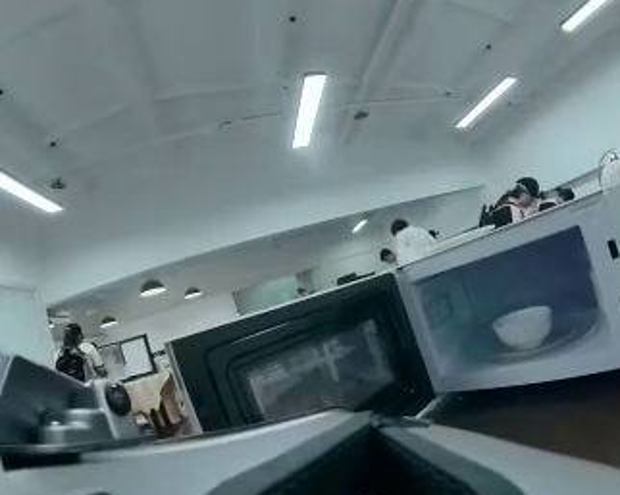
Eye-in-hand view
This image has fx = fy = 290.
Checking: how far is the bowl near x=524, y=326 from my camera right now (metres)? Digits only.
Answer:
0.35
what is distance of the point at x=170, y=89 to the camera
Answer in metres. Digits only.
Answer:
3.10
Of the point at x=570, y=78 and the point at x=301, y=328, which has the smaller depth?
Answer:
point at x=301, y=328
The point at x=189, y=374 and the point at x=239, y=130: which is further from the camera?
Answer:
point at x=239, y=130
